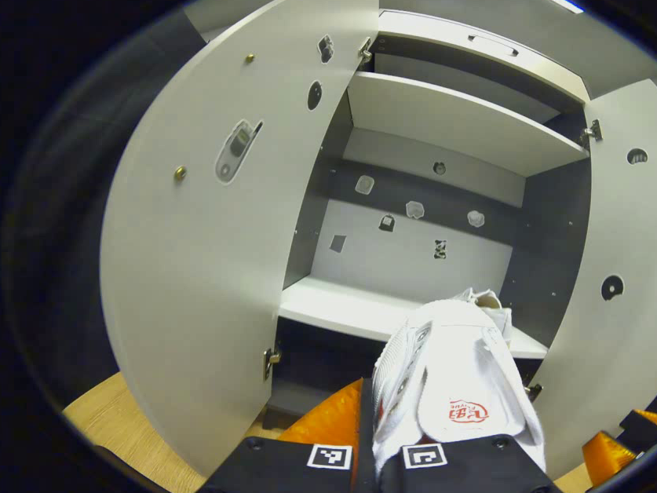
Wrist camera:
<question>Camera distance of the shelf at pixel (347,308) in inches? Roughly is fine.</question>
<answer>17</answer>
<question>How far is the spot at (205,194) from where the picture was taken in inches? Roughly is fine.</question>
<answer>6</answer>
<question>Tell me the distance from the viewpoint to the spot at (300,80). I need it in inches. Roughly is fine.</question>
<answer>8</answer>
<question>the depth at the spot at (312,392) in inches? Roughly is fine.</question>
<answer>16</answer>
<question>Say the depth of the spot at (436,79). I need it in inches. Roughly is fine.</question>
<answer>18</answer>
